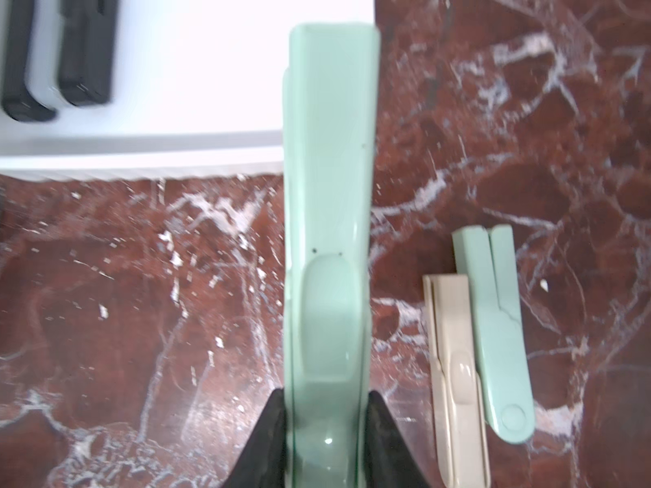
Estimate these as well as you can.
Prompt: Of the pale green pruning pliers at column 330, row 169 and the point at column 440, row 382, is the latter farther from the camera?
1) Yes 2) No
Response: 1) Yes

Prompt: The beige pliers at column 455, row 380 and the pale green pruning pliers at column 330, row 169: distance?
1) 80.6 cm 2) 38.8 cm 3) 18.6 cm
Response: 3) 18.6 cm

Prompt: Estimate the real-world distance between the point at column 503, row 157 and the point at column 464, row 321.
1) 8.4 cm 2) 13.9 cm
Response: 2) 13.9 cm

Prompt: Range to the beige pliers at column 455, row 380?
1) 11.0 cm 2) 35.0 cm 3) 62.6 cm 4) 19.6 cm
Response: 4) 19.6 cm

Prompt: Order the point at column 503, row 157 and the point at column 464, row 321 by distance to the camera: which is closest?
1) the point at column 464, row 321 2) the point at column 503, row 157
Response: 1) the point at column 464, row 321

Prompt: 50 cm: is the point at column 541, row 432 farther than that from the camera?
1) No 2) Yes
Response: 1) No

Prompt: How much distance lies between the point at column 57, row 335 and the point at column 261, row 181, point to point?
1) 11.8 cm 2) 5.8 cm 3) 23.8 cm
Response: 3) 23.8 cm

Prompt: need distance the point at column 440, row 382 to the point at column 541, row 432
1) 21.0 cm 2) 2.0 cm 3) 4.4 cm 4) 9.6 cm
Response: 4) 9.6 cm

